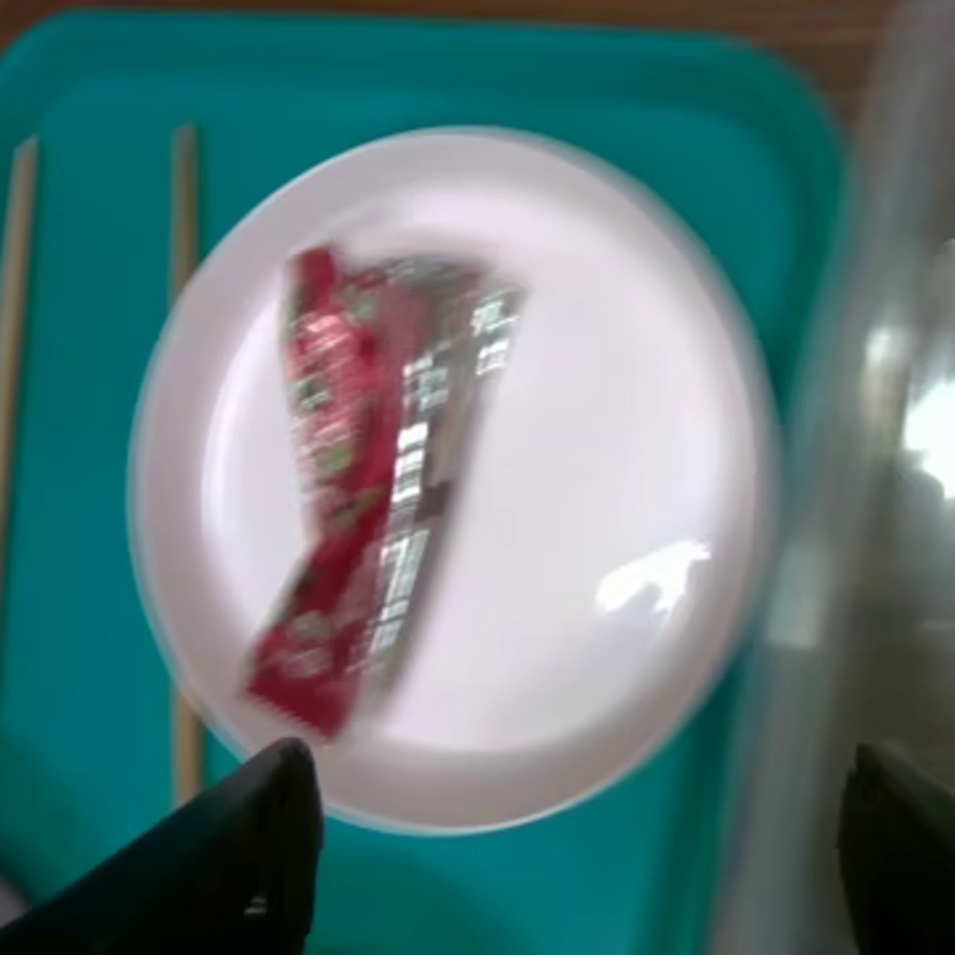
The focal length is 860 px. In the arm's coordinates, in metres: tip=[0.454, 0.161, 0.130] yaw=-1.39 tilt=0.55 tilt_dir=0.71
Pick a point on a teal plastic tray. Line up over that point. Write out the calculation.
Teal plastic tray: at (587, 884)
Spot straight below the gripper: (719, 643)
Error right in the picture ≈ -0.038 m
Error up in the picture ≈ -0.069 m
Picture right, in the arm's axes = (cos(yaw), sin(yaw)) = (cos(-1.39), sin(-1.39)) = (0.180, -0.984)
Picture up, in the arm's axes = (-sin(yaw), cos(yaw)) = (0.984, 0.180)
Move = error right · picture right + error up · picture up = -0.038 · (0.180, -0.984) + (-0.069) · (0.984, 0.180) = (-0.075, 0.025) m
Goal = tip + move = (0.454, 0.161) + (-0.075, 0.025) = (0.379, 0.186) m
Distance to move = √((-0.075)² + 0.025²) = 0.079 m
Already lined up (within 0.02 m)? 0.079 ≥ 0.02, so no
